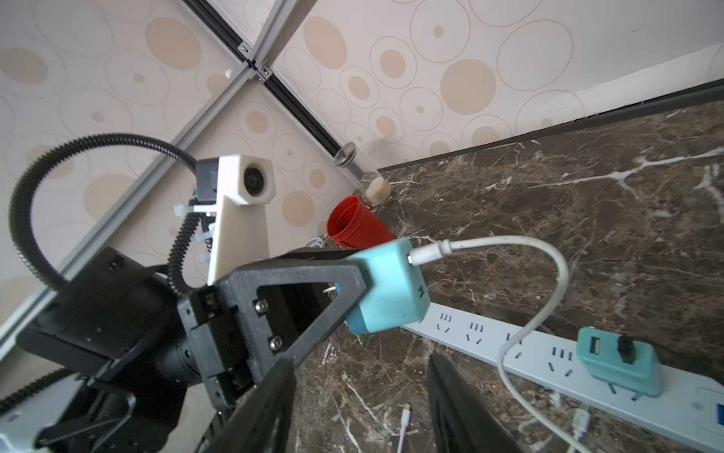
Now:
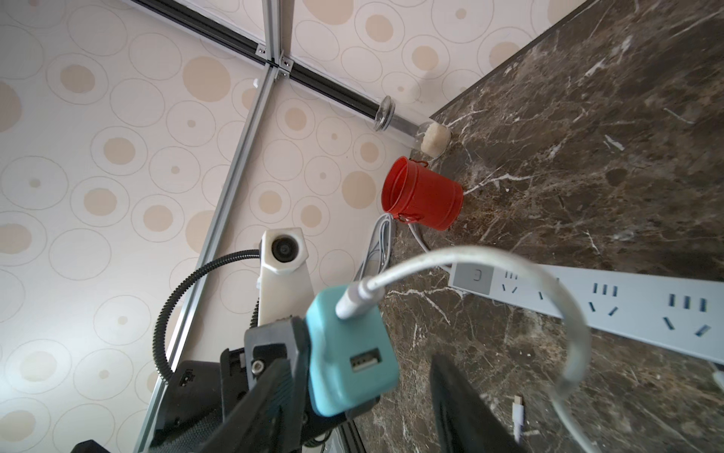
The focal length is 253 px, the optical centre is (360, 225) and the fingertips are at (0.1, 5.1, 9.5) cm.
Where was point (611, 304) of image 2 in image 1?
[478, 337]
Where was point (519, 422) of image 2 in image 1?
[405, 424]
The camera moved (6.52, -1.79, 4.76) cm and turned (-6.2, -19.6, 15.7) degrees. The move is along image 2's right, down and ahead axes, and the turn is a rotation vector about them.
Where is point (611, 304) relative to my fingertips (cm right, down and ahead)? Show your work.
Match in image 1: (478, 337)
Lens distortion: small, but non-square pixels can throw off triangulation
Estimated depth ≈ 19.2 cm
Right of the camera ≈ 19.1 cm
Down from the camera ≈ 5.6 cm
Offset = (right, down, depth) - fingertips = (19.1, 5.6, 19.2) - (0.1, 5.1, 9.5) = (19.0, 0.5, 9.7) cm
Between the fingers? no
